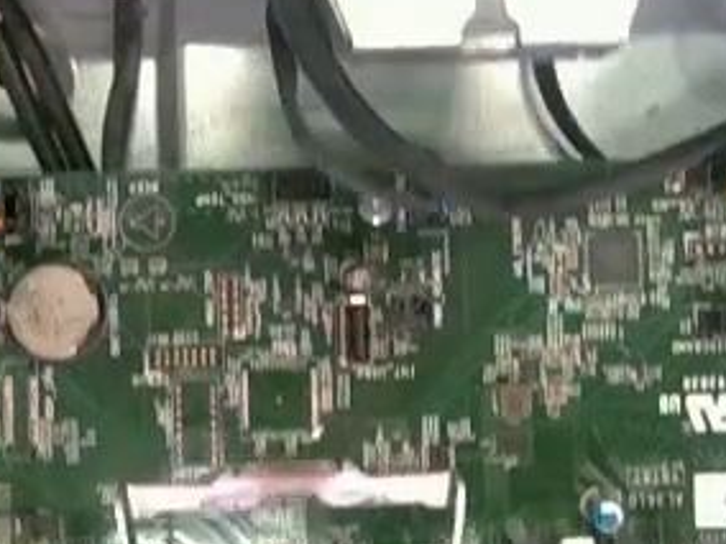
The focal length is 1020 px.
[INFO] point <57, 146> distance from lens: 23cm
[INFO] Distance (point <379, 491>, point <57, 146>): 11cm
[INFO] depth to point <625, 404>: 23cm
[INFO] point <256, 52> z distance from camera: 24cm
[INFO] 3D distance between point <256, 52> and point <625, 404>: 11cm
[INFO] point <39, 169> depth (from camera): 23cm
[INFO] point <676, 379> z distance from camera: 23cm
